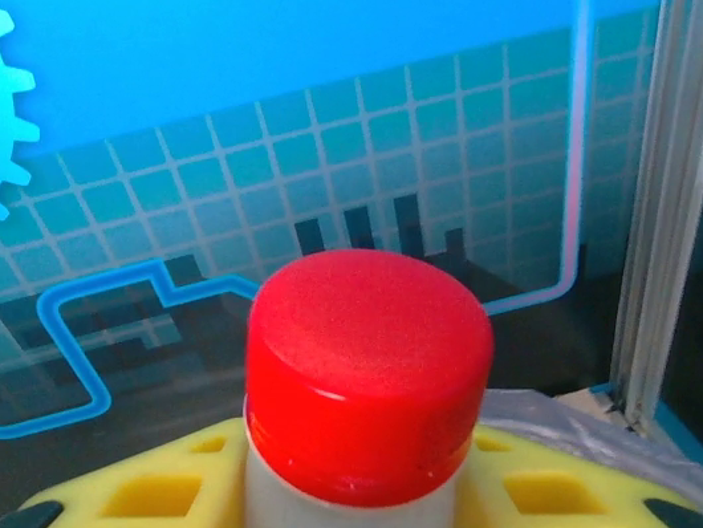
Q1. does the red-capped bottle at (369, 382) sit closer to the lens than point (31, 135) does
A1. yes

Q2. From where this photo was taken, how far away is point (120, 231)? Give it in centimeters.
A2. 41.1 centimeters

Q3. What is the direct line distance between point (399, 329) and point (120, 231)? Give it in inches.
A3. 15.7 inches

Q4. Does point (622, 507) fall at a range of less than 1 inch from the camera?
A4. no

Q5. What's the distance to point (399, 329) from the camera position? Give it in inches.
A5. 2.5 inches

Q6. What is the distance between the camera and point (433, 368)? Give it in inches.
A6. 2.3 inches

